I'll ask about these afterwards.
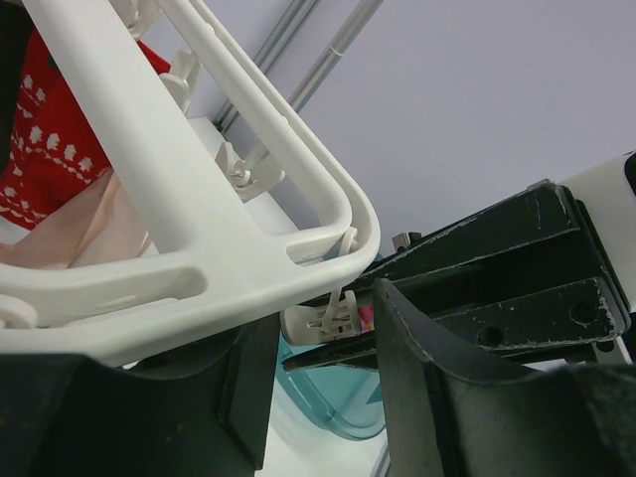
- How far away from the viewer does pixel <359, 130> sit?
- Estimated at 74.9 cm.
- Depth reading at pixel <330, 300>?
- 15.6 cm, roughly.
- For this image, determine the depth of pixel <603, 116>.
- Somewhere near 56.7 cm.
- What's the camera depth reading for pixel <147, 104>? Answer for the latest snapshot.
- Roughly 11.7 cm.
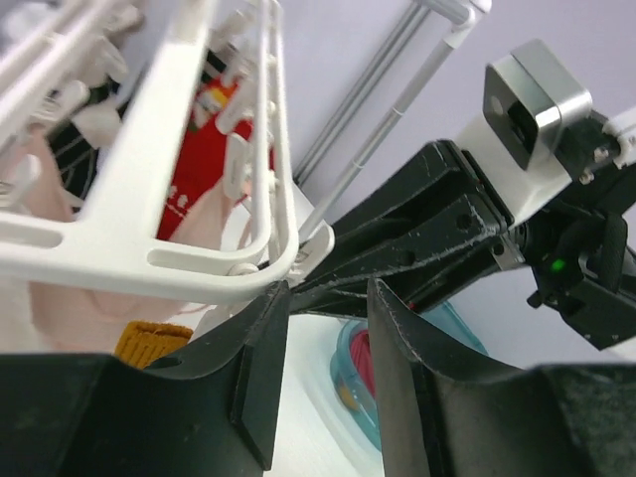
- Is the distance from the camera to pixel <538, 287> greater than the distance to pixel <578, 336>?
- no
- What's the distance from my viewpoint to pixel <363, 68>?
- Pixel <363, 68> sits about 81.6 cm away.
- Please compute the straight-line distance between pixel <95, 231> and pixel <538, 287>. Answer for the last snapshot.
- Just about 26.6 cm.
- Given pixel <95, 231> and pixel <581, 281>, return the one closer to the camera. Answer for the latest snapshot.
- Pixel <95, 231> is nearer.
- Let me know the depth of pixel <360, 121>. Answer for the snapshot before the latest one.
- Depth: 74.3 cm.
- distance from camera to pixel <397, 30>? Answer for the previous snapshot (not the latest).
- Its depth is about 65.7 cm.
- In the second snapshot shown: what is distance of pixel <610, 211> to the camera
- 23.9 cm, roughly.
